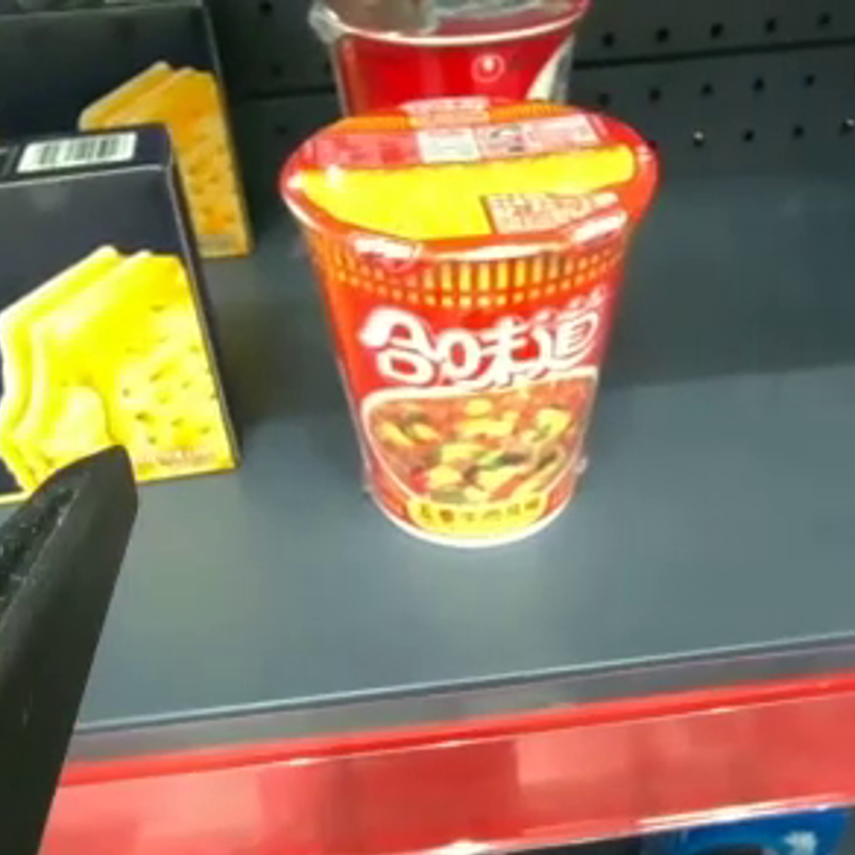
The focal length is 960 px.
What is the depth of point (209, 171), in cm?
40.3
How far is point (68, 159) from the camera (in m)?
0.254
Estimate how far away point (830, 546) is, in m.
0.294
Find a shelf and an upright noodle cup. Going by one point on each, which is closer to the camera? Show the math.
Shelf: at (753, 598), depth ≈ 27.9 cm
Upright noodle cup: at (475, 323), depth ≈ 22.9 cm
Comparison: 22.9 < 27.9
Closer: upright noodle cup
